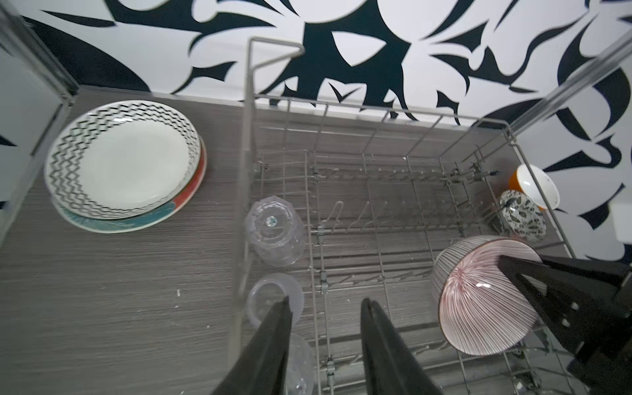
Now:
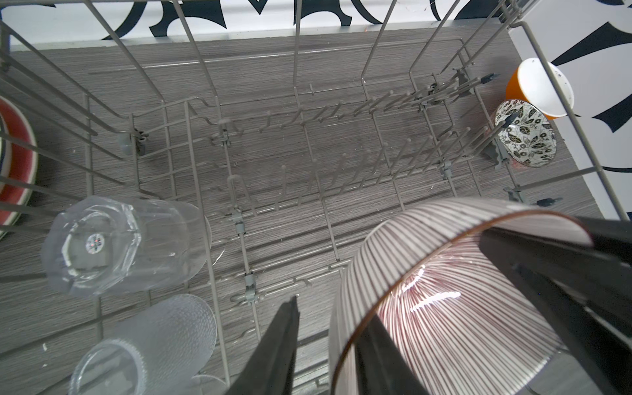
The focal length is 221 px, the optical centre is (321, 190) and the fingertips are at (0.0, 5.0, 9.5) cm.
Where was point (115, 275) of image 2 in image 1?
[281, 240]
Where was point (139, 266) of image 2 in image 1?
[289, 240]
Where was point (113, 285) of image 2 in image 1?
[278, 246]
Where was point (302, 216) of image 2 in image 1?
[355, 243]
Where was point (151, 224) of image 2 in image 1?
[296, 219]
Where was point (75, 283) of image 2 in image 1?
[259, 240]
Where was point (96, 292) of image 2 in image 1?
[268, 248]
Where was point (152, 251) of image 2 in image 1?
[295, 235]
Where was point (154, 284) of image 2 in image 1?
[287, 256]
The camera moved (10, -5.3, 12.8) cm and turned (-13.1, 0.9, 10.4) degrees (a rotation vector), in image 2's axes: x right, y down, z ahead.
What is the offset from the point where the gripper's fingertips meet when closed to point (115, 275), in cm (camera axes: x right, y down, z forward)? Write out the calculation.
Same point in image 1: (281, 240)
Lens distortion: small
Without the rotation = (281, 240) rotated by (13.1, -0.9, -10.4) degrees = (284, 195)
Shift in x = 284 - 115 = 169 px
Pixels from centre = 284 - 321 = -37 px
Depth = (focal length * move right - pixels from centre * move ahead) / shift = (221 * 10 - (-37) * 12.8) / 169 = (2210 - (-473.6)) / 169 = 2683.6 / 169 = 15.9 cm
Right of the camera ≈ -14.9 cm
Down from the camera ≈ 5.8 cm
Offset = (right, down, depth) - fingertips = (-14.9, 5.8, 15.9) - (0.0, 5.0, 9.5) = (-14.9, 0.8, 6.4) cm
Between the fingers? no
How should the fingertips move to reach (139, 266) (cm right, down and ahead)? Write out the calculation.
Same point in image 1: (289, 240)
Lens distortion: small
Without the rotation = (289, 240) rotated by (13.1, -0.9, -10.4) degrees = (291, 194)
Shift in x = 291 - 139 = 152 px
Pixels from centre = 291 - 321 = -30 px
Depth = (focal length * move right - pixels from centre * move ahead) / shift = (221 * 10 - (-30) * 12.8) / 152 = (2210 - (-384)) / 152 = 2594 / 152 = 17.1 cm
Right of the camera ≈ -14.2 cm
Down from the camera ≈ 5.5 cm
Offset = (right, down, depth) - fingertips = (-14.2, 5.5, 17.1) - (0.0, 5.0, 9.5) = (-14.2, 0.5, 7.6) cm
Between the fingers? no
